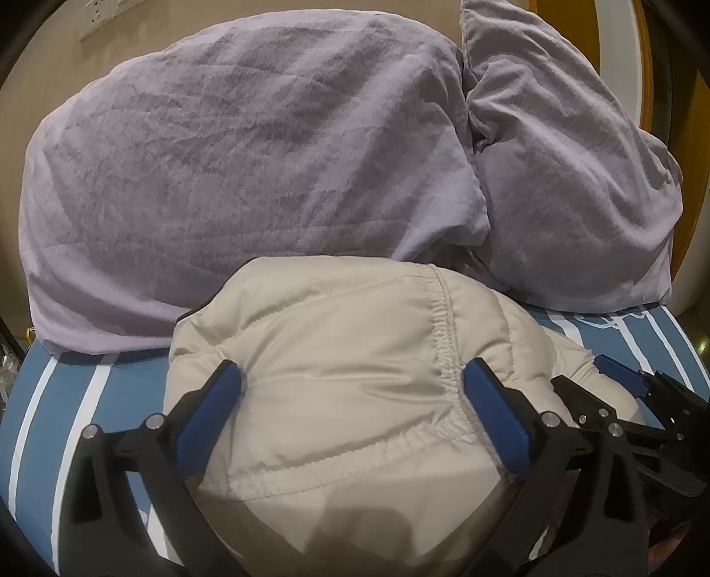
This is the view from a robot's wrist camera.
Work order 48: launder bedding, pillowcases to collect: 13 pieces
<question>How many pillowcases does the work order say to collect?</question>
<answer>13 pieces</answer>
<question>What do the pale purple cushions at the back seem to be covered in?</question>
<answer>Soft woven fabric</answer>
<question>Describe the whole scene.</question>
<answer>A gripper with dark arms and blue pads is at a puffy beige item lying on blue and white striped bedding. Behind it, pale purple pillows lean against a beige wall. Part of another dark gripper with a blue pad shows on the right.</answer>
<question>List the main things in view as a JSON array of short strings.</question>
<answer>["pillows", "puffy garment", "striped bedding", "gripper fingers", "wall"]</answer>
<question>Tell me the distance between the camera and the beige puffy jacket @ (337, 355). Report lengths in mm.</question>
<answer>109 mm</answer>
